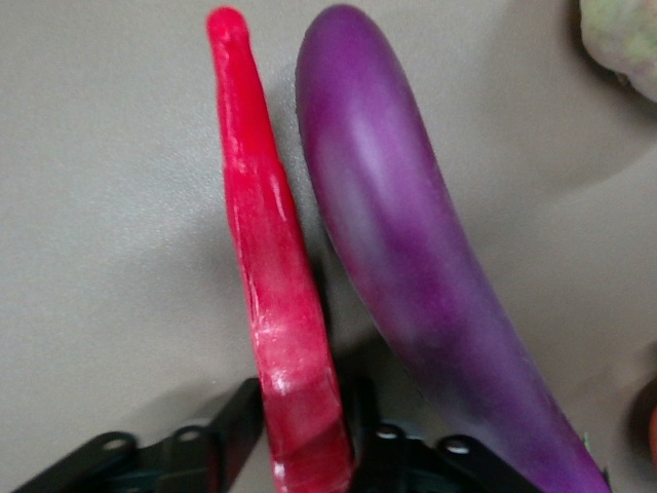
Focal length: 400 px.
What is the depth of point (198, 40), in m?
0.137
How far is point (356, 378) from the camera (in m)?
0.152
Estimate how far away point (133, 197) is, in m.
0.140
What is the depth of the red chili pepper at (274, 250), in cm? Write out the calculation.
Real size ≈ 2.1 cm
Edge pixels: (237, 257), (304, 246)
Apparent size = √((304 − 237)² + (257 − 246)²) = 68 px
Distance = focal length × real size ÷ apparent size = 400 × 2.1 ÷ 68 = 12.4 cm
